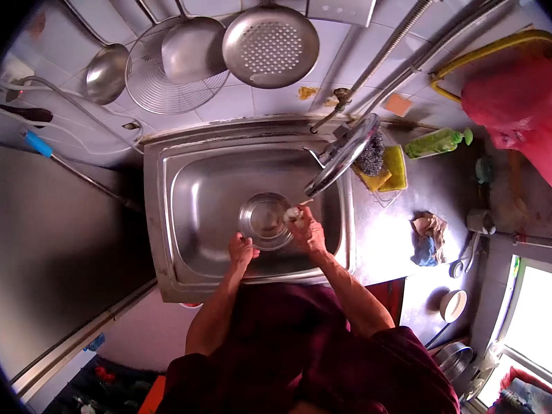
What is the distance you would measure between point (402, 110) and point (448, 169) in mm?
410

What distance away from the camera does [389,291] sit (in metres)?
0.756

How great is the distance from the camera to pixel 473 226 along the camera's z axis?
606 millimetres

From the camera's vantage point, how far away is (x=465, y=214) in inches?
25.25

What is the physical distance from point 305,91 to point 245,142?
0.814ft

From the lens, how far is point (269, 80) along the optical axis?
24.1 cm

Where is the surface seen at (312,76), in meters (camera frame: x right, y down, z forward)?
(0.072, -0.278, 0.385)

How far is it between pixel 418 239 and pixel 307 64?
0.681 meters

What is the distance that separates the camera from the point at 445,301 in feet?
1.957

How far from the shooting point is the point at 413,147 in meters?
0.582

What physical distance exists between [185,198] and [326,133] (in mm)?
510

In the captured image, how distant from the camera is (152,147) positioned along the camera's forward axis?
1.942 ft

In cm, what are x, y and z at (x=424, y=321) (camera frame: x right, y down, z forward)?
(62.7, 48.7, 63.8)

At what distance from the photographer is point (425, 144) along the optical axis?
0.518 m

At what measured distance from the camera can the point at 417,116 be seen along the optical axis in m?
0.546

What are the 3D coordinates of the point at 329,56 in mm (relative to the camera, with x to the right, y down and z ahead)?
(96, -293, 325)
